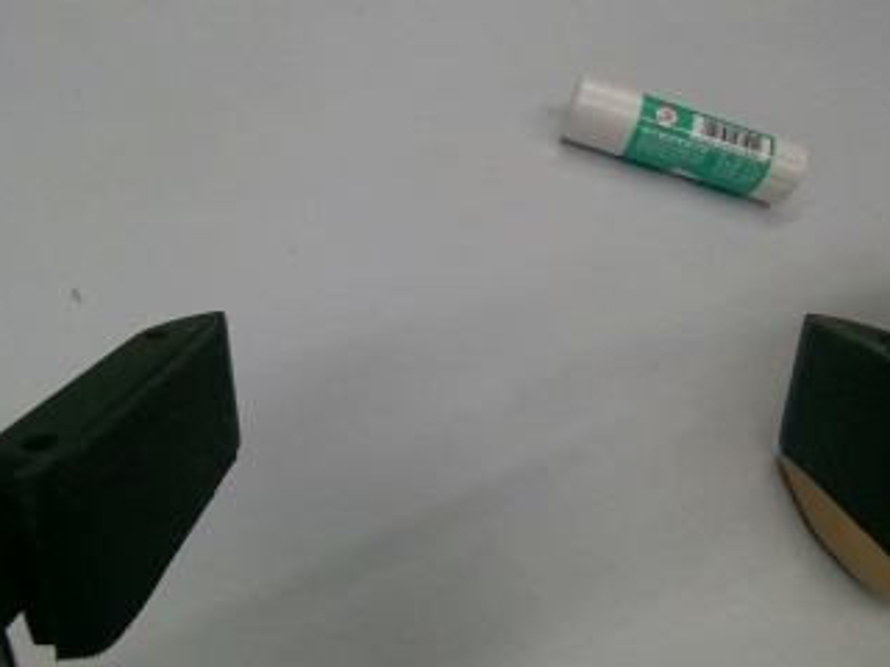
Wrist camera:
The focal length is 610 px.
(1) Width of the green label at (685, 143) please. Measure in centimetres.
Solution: Roughly 2.3 cm
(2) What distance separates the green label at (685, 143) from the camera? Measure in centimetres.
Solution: Roughly 23.7 cm
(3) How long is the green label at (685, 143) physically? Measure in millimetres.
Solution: Roughly 53 mm
